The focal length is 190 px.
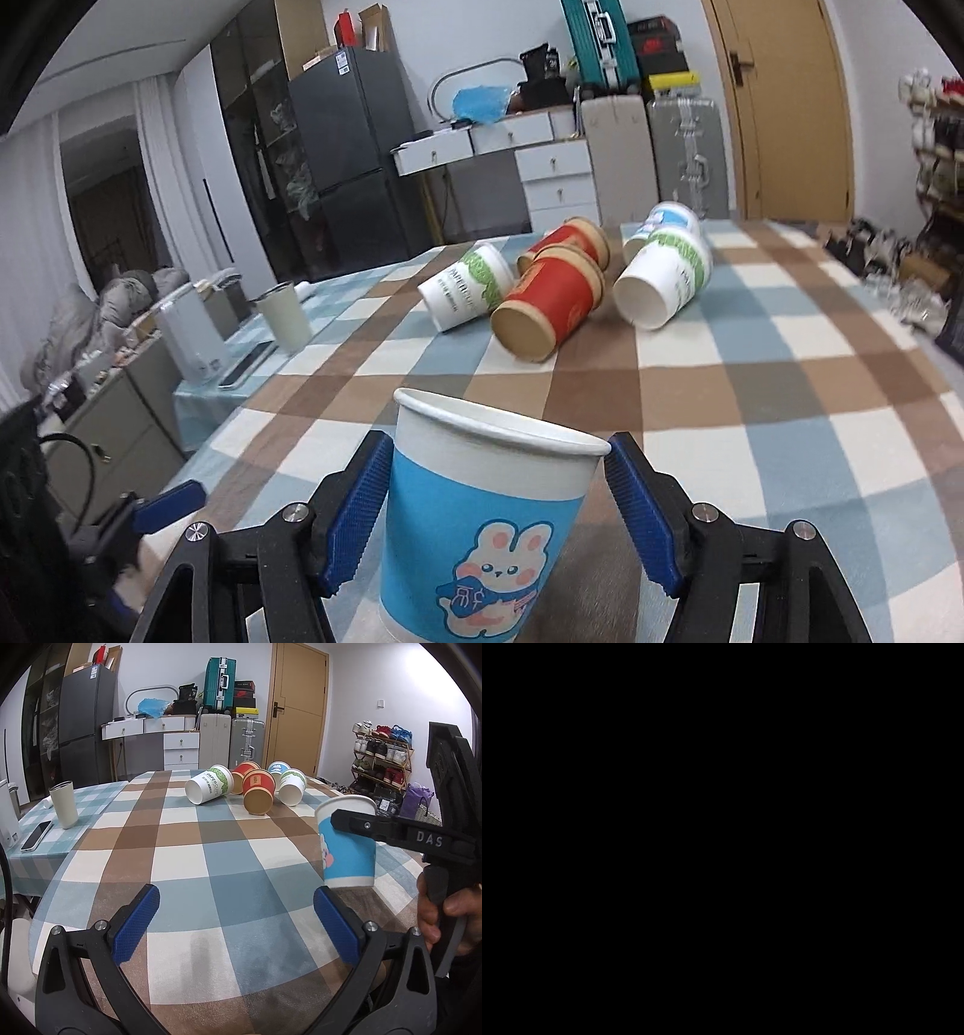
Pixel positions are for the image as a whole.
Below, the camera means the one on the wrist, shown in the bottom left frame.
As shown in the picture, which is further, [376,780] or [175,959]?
[376,780]

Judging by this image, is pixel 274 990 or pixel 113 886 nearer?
pixel 274 990

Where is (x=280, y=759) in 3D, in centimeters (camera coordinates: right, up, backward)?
(63.6, 106.4, -247.2)

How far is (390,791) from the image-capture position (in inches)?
49.68

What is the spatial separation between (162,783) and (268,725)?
2.21 meters

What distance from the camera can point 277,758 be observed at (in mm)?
2460

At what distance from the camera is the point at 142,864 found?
0.21m

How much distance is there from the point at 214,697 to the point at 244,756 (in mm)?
711

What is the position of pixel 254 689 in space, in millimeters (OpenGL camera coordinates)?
(206, 1604, -1619)

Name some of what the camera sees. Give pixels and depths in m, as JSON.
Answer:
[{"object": "checked bench", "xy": [211, 860], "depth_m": 0.234}]

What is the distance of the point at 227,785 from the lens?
391mm

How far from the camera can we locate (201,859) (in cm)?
23.5

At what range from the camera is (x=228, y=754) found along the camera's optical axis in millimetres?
1772

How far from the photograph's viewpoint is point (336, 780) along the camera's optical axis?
2.41m

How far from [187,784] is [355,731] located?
2.22 meters

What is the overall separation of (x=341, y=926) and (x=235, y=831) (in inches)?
9.47

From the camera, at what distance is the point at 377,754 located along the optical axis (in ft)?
4.40

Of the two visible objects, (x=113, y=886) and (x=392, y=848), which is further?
(x=392, y=848)
